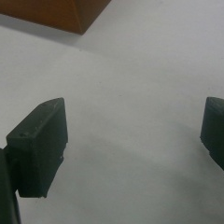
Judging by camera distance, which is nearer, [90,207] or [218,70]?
[90,207]

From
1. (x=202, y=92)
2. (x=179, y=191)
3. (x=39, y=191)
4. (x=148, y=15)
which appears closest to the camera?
(x=39, y=191)

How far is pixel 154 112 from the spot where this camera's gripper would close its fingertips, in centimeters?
1.7

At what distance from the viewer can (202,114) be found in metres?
0.118

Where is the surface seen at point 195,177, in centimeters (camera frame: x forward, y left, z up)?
(10.1, -4.3, -3.3)

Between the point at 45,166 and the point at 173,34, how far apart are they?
0.132 meters

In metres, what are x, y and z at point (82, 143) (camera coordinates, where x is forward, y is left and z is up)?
(0.116, 0.017, -0.018)

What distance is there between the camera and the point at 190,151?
108 millimetres

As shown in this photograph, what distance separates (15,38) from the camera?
6.60 inches

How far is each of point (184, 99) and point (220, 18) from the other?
84 mm

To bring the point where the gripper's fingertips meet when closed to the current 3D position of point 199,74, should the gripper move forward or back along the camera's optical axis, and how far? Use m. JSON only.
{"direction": "forward", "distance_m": 0.020}

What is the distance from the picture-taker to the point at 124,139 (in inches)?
4.53

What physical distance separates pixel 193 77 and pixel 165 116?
0.117 feet

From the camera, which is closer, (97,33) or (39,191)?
(39,191)

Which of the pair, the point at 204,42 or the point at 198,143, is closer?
the point at 198,143

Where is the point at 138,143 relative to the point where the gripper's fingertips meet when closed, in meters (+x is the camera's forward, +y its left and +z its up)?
(0.001, -0.002, -0.011)

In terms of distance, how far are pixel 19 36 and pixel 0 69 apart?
1.38 inches

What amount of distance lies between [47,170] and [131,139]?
0.176ft

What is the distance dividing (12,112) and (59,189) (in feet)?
0.196

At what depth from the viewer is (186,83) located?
129 millimetres

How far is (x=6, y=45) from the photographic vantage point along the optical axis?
165 mm

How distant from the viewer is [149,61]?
5.56 inches

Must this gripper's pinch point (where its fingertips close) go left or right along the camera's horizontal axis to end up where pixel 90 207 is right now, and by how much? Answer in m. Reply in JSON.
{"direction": "left", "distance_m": 0.024}

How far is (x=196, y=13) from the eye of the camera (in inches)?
6.34

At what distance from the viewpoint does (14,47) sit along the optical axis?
0.162 meters

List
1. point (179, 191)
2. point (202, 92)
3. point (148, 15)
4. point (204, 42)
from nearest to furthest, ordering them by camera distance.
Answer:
point (179, 191) < point (202, 92) < point (204, 42) < point (148, 15)

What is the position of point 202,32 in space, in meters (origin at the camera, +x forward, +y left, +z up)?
(0.150, -0.069, 0.060)
